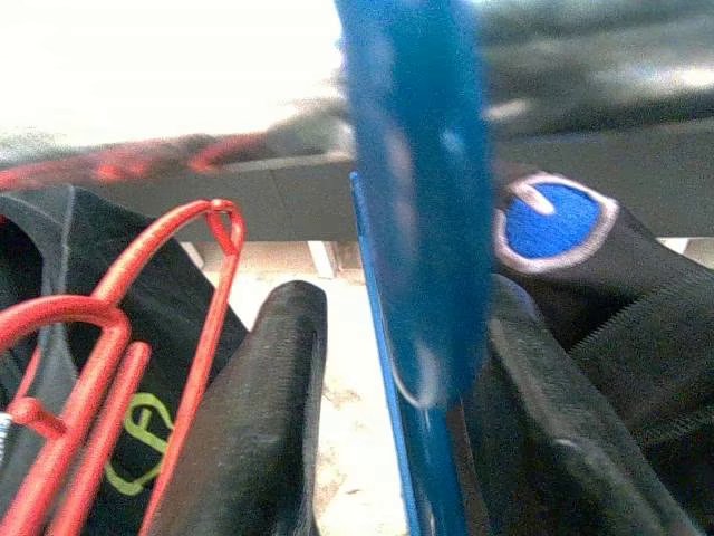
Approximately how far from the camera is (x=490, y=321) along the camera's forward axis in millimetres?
75

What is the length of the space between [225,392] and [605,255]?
9.7 centimetres

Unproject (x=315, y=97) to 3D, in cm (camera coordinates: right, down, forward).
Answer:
(-0.8, -3.2, 8.6)

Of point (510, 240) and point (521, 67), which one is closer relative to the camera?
point (521, 67)

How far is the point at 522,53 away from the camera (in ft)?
0.200

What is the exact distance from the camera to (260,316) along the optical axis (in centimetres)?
8.3

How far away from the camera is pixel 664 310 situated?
0.100m

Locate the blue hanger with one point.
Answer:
[416,225]

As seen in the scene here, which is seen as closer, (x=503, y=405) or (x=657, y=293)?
(x=503, y=405)

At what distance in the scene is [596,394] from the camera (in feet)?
0.209

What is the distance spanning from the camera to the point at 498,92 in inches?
2.70

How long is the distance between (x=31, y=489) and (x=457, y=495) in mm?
119

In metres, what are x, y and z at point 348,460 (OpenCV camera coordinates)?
(-0.018, 0.368, 0.857)

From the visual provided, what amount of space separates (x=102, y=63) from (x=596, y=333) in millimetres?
124

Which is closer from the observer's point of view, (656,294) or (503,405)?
(503,405)

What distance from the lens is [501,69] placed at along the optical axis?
2.51 inches

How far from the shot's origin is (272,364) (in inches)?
2.59

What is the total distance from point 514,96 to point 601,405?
46 millimetres
